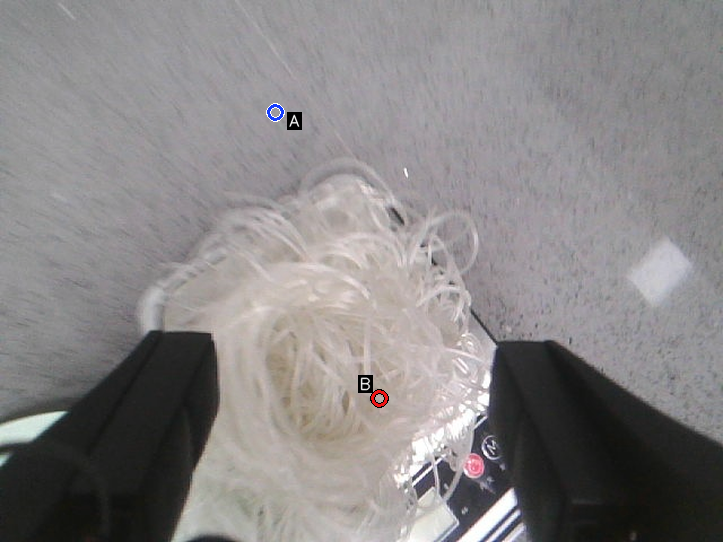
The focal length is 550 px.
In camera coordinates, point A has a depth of 36.1 centimeters.
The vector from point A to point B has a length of 19.6 centimeters.
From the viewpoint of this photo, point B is 27.0 centimeters away.
